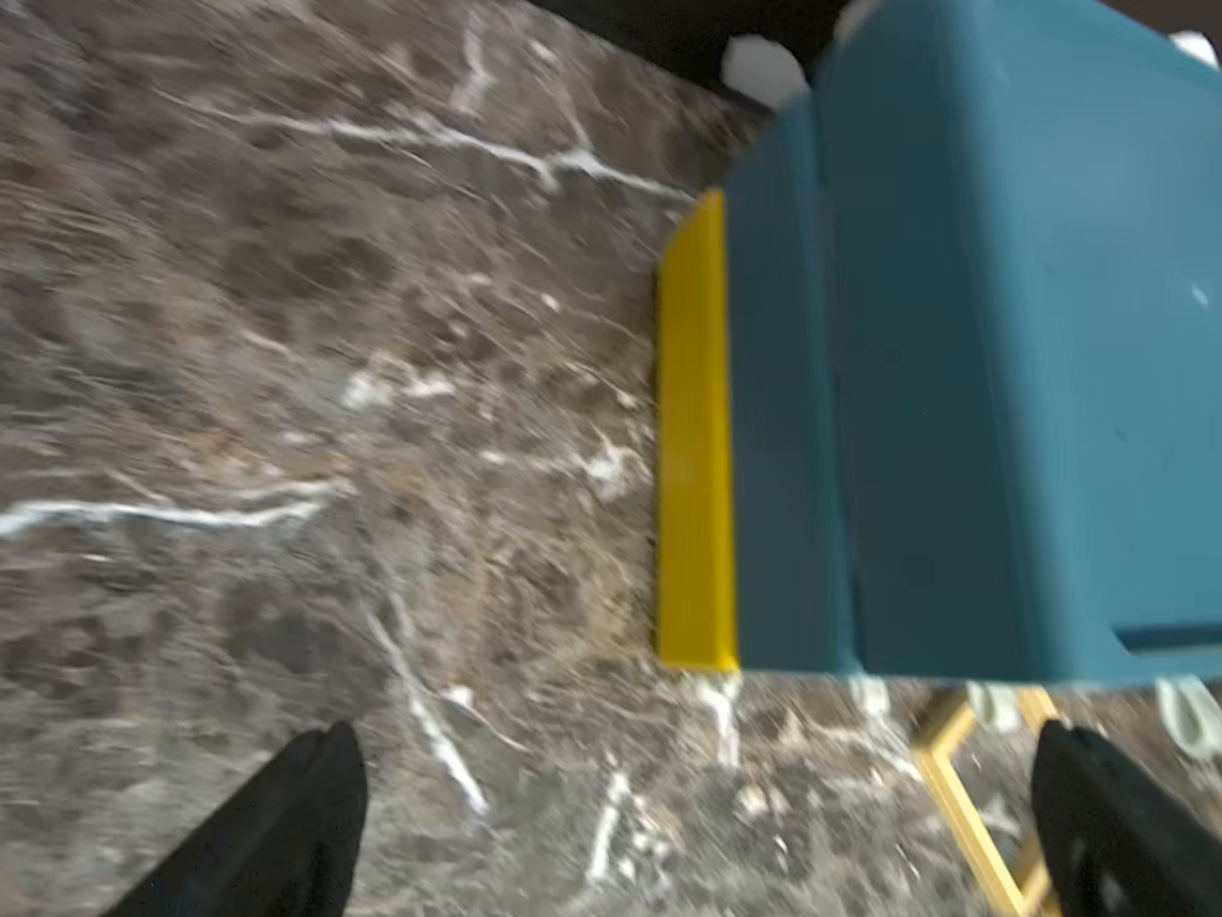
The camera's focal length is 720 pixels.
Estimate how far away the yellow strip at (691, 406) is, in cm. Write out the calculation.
Real span ≈ 19.1 cm
Edges: (687, 221), (698, 667)
Apparent span = √((698 - 687)² + (667 - 221)²) = 446 px
Distance = focal length · real span / apparent span = 720 · 19.1 / 446 = 30.8 cm
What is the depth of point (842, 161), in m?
0.244
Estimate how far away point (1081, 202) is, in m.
0.207
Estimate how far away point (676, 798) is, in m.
0.320
